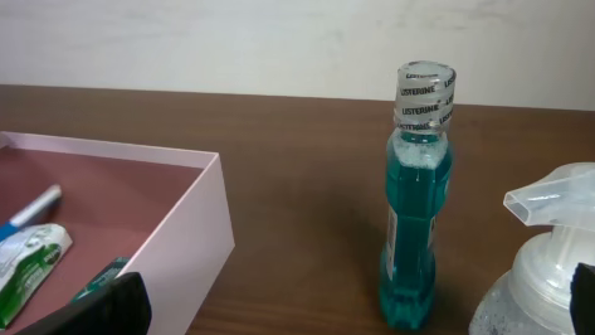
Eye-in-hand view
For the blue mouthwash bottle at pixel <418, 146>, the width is 3 centimetres.
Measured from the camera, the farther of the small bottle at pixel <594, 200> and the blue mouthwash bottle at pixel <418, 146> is the blue mouthwash bottle.
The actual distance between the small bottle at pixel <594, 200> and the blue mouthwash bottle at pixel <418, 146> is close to 9 centimetres.
